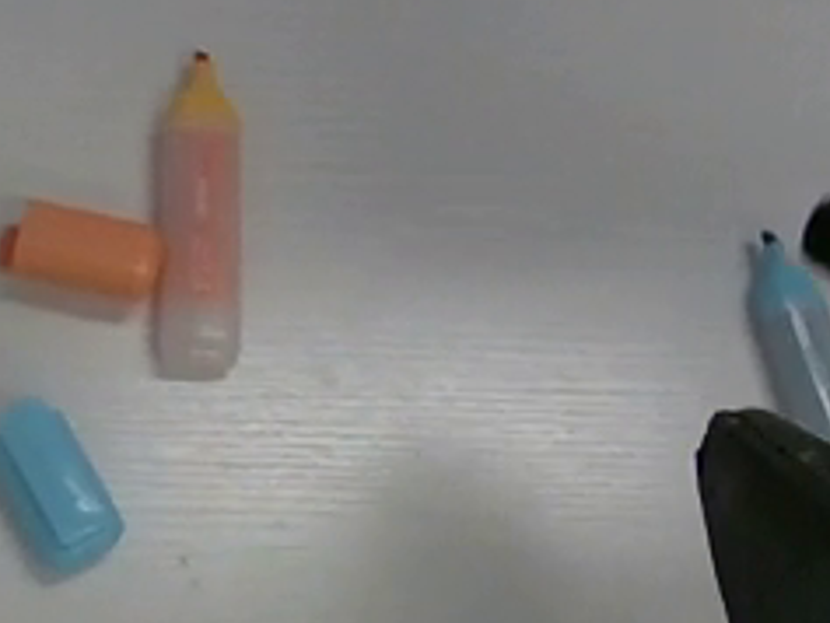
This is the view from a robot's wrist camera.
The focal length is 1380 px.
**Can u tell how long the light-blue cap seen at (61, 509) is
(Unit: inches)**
~1.8 inches

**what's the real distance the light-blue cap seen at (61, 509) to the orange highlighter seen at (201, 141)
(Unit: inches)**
~4.7 inches

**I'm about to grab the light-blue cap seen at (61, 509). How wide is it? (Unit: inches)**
~1.0 inches

